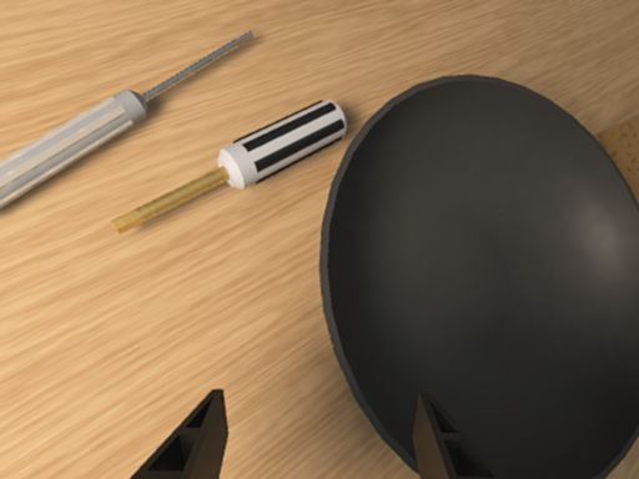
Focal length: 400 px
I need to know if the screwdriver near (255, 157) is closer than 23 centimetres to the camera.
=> Yes
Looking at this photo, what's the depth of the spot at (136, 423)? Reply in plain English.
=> Close to 15.2 centimetres.
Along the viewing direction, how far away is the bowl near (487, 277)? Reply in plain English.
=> Somewhere near 21.6 centimetres.
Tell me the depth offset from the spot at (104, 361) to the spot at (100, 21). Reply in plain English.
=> It's 2.3 centimetres farther away.
